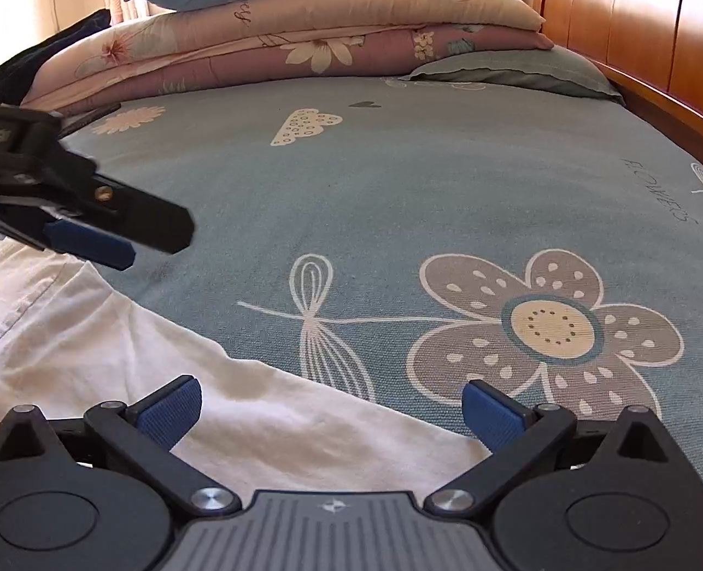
**From this vantage point, how far off is the point at <503, 327>? No need to be exact.**
20cm.

**How far from the camera would you say the point at <515, 194> is? No need to be exact.**
31cm.

**Please tell me whether the point at <176, 161> or the point at <5, 132> is farther from the camera.**
The point at <176, 161>.

**Which of the point at <683, 271> and the point at <642, 397> is the camera farther from?**
The point at <683, 271>.

**Tell me the distance from the viewpoint to the point at <521, 363>. No need to be exact.**
18cm.

